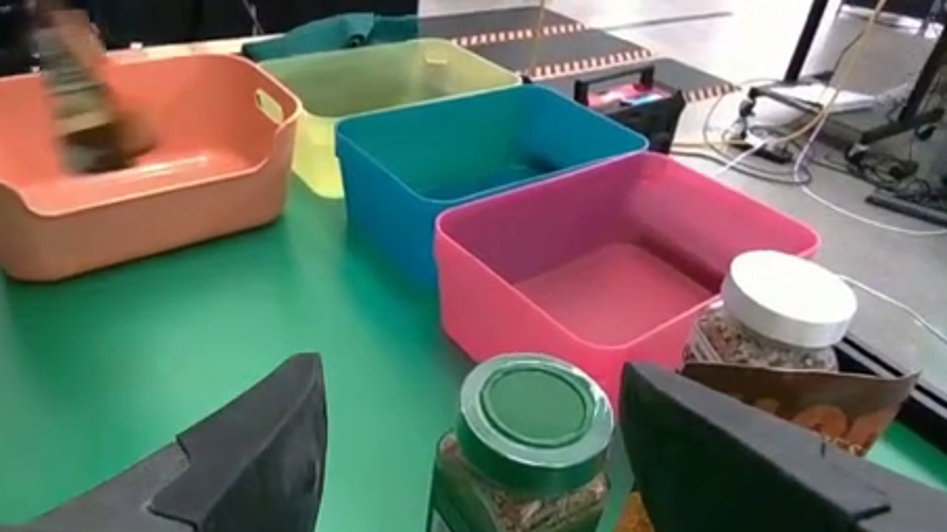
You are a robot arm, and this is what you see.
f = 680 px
- Suppose a toss meant for the dark green jar located at (x=522, y=485) hit the white-lidded jar located at (x=776, y=313) instead. Did it go wide to the right or left of the target, as seen by the camera?
= right
- If the white-lidded jar located at (x=776, y=313) tows the dark green jar located at (x=522, y=485) behind it, which way is the pair heading in the image, right or left?
= right
